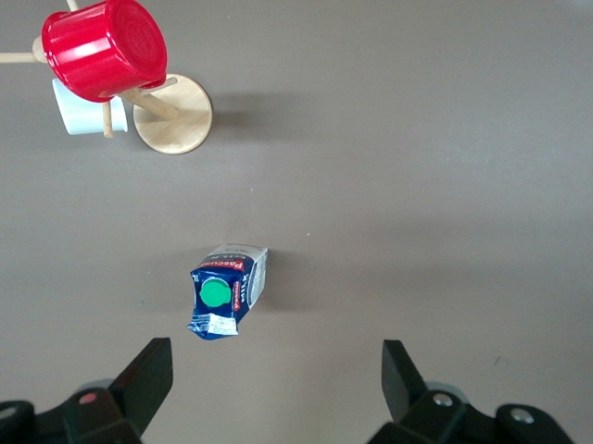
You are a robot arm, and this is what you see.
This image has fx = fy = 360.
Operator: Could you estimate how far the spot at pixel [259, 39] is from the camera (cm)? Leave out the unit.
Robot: 56.4
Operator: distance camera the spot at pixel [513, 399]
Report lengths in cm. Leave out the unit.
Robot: 62.4
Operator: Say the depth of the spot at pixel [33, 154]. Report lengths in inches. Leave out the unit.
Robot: 23.3
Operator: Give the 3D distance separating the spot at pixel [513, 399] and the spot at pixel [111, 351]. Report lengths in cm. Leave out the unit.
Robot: 71.3
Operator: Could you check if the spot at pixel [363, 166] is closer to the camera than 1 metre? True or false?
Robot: True.
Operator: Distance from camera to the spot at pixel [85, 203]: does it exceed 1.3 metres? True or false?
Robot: False.
